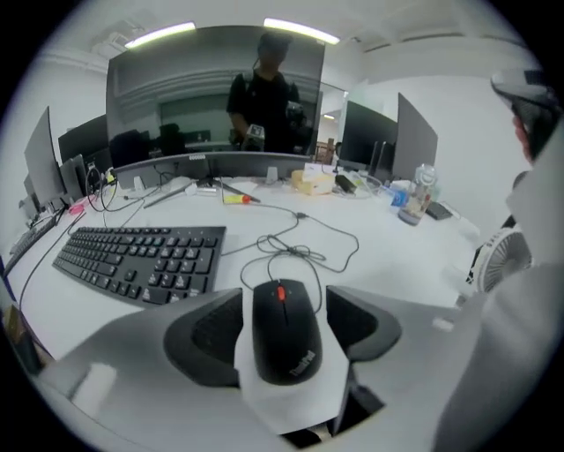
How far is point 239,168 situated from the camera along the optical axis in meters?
0.445

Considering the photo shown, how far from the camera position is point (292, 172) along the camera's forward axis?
0.462 meters

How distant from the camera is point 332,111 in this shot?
7.716 ft

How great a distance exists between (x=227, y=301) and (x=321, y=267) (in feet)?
0.455

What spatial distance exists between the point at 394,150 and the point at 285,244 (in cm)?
60.7

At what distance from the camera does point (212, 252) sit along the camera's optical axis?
148 mm

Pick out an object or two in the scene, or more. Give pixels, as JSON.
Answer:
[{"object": "black keyboard", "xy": [145, 256]}, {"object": "black wired computer mouse", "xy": [283, 331]}]

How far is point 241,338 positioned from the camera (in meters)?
0.097

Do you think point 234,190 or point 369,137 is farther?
point 369,137

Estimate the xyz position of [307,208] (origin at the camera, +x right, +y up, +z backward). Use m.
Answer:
(0.057, 0.041, -0.328)

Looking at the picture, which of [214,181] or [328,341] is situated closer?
[328,341]

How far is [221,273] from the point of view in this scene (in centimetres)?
15.3

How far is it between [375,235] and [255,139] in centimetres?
36.2

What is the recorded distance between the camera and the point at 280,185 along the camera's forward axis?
1.521ft

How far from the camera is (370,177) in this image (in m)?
0.605

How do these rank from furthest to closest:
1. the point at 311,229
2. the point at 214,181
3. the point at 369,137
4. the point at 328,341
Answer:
the point at 369,137 > the point at 214,181 > the point at 311,229 > the point at 328,341

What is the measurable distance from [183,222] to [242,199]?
0.144m

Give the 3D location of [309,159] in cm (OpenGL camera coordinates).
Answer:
(7.6, 19.5, -36.7)
